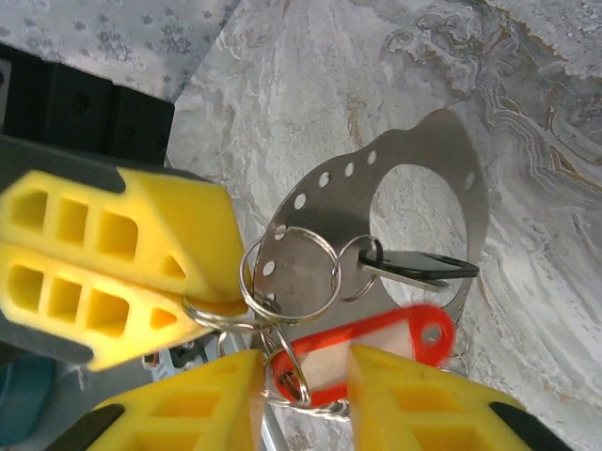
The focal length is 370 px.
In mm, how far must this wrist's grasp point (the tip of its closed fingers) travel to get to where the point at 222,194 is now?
51

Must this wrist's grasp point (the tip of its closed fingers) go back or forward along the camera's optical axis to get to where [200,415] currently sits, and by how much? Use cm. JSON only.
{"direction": "back", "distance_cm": 2.2}

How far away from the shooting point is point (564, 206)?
0.195 meters

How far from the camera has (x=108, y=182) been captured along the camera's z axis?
84 millimetres

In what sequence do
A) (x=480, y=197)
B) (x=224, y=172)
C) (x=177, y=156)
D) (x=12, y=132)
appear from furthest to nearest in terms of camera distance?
1. (x=177, y=156)
2. (x=224, y=172)
3. (x=480, y=197)
4. (x=12, y=132)

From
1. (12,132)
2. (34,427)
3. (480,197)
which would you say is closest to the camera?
(12,132)

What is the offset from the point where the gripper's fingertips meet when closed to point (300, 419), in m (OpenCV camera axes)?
(-0.002, 0.106, 0.174)

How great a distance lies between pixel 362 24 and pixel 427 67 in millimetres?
97

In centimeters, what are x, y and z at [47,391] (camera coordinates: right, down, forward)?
(-38.7, 25.2, 55.2)

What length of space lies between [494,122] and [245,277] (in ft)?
0.691

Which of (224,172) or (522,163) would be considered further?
(224,172)

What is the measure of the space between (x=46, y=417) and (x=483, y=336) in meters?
0.654

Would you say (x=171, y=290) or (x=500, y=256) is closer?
(x=171, y=290)

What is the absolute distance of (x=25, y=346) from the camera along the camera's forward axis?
0.304 ft

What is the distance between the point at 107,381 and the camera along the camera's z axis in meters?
0.467

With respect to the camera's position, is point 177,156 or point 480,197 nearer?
point 480,197

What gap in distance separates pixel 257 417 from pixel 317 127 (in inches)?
11.43

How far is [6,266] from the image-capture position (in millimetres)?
91

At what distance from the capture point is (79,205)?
0.089 m

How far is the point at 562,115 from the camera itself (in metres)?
0.208

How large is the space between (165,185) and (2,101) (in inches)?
2.65

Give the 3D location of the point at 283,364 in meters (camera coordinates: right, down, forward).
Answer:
(-0.005, 0.037, 0.099)

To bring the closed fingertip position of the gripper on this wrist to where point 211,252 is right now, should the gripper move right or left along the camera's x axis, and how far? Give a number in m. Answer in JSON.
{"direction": "left", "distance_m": 0.023}

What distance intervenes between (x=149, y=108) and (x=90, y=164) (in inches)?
2.50

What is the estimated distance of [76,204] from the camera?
8.9 centimetres

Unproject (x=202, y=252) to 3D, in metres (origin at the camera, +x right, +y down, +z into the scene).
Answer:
(-0.024, 0.006, 0.087)

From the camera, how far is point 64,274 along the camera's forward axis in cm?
8.8
